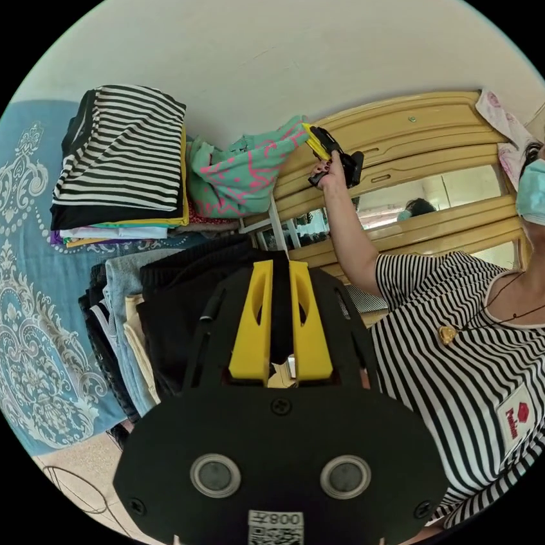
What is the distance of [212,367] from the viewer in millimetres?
64

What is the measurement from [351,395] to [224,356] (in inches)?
1.98

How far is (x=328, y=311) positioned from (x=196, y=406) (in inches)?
2.76

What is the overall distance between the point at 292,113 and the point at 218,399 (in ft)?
2.05

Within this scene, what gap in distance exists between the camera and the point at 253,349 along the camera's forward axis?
71mm

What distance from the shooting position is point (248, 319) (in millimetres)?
83

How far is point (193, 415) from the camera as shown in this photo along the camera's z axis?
4.4cm

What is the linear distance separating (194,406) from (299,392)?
35 millimetres

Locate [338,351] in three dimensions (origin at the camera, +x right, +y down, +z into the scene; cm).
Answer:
(2.7, 3.3, 6.8)

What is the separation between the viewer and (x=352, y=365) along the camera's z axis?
0.06m

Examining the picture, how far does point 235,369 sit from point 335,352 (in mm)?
41

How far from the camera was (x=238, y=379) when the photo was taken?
63mm

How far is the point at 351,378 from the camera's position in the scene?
0.06 meters

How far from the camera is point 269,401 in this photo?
49mm

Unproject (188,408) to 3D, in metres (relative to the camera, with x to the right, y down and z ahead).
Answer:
(-0.028, 0.045, 0.046)

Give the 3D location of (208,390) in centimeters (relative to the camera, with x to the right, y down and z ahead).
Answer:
(-2.2, 4.0, 5.1)

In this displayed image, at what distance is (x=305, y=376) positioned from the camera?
0.203 feet

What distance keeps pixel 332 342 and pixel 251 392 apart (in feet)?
0.13
